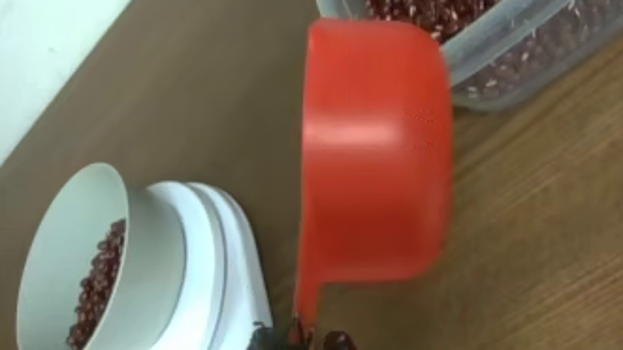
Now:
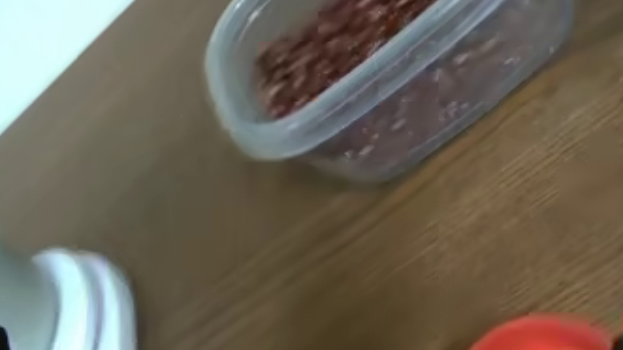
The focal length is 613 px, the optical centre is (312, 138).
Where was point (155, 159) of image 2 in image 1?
[249, 85]
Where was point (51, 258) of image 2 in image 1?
[168, 190]
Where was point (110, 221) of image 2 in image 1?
[211, 148]
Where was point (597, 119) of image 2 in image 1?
out of view
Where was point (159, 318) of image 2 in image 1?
[277, 243]
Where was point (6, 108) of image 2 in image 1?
[86, 35]
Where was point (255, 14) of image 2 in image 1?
out of view
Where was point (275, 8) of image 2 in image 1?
out of view
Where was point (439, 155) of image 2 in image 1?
[561, 79]
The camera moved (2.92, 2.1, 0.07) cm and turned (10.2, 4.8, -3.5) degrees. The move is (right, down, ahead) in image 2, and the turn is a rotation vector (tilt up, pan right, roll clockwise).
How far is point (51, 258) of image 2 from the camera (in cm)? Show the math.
In image 1: (168, 190)
Lens distortion: small
Corrected for the turn = (168, 190) rotated by (-10.2, -4.8, 3.5) degrees = (101, 294)
Parallax in x = 101 - 51 = 50 px
Pixels from centre = 101 - 312 = -211 px
Depth = (focal length * move right - pixels from centre * move ahead) / parallax = (613 * 2.92 - (-211) * 0.07) / 50 = (1789.96 - (-14.77)) / 50 = 1804.73 / 50 = 36.1 cm
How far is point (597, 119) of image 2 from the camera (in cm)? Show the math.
In image 1: out of view, so can't triangulate
Depth by eye ≈ 23.4 cm
